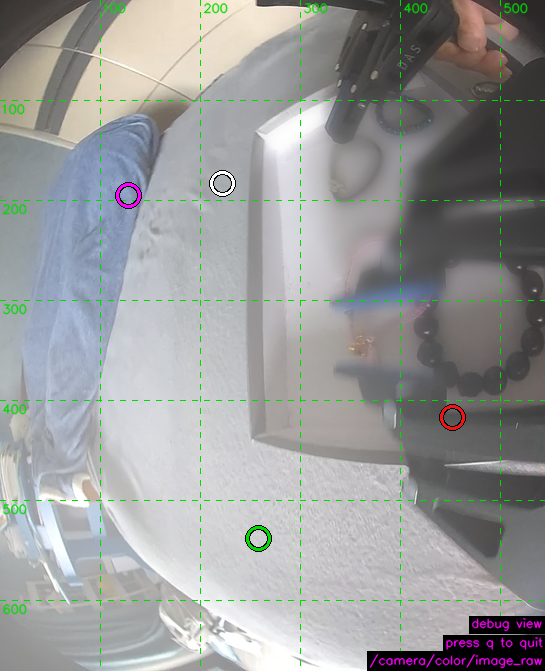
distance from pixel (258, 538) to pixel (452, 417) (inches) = 8.0
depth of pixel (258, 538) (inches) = 6.8
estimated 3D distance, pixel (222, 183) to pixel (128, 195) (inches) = 22.2
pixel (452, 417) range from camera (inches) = 2.2
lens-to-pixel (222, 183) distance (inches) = 12.3
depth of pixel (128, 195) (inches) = 25.1
